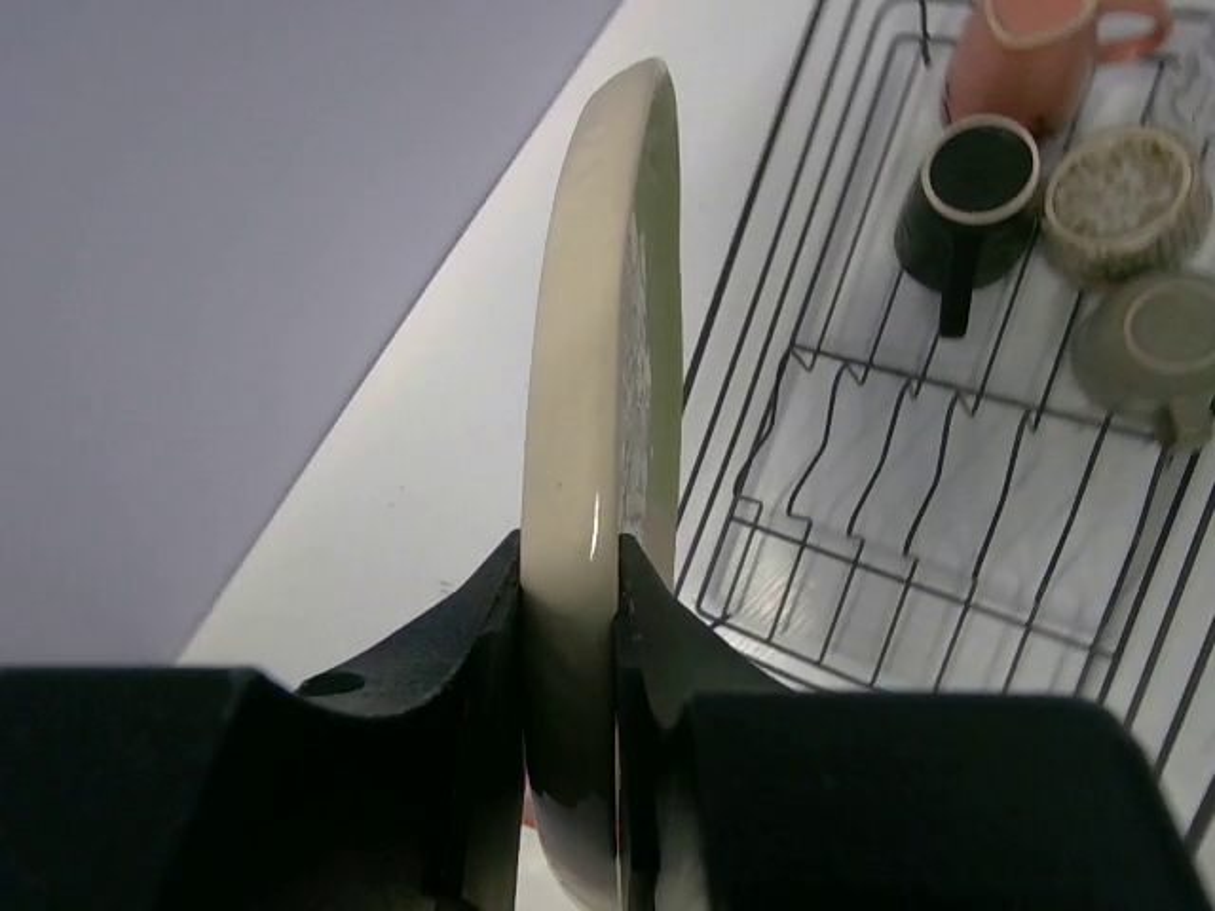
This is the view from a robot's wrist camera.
Question: I want to know how far the dark mug located at <969, 219> is from the camera.
Answer: 33.6 centimeters

Question: Could you tell me the width of the dark mug located at <969, 219>?
Answer: 9.0 centimeters

